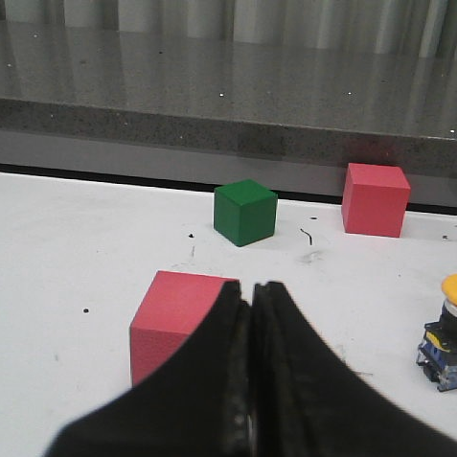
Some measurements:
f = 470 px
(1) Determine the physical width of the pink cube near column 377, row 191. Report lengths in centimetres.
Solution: Around 6.6 centimetres, I'd say.
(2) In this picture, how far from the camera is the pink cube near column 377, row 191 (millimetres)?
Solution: That's 490 millimetres.
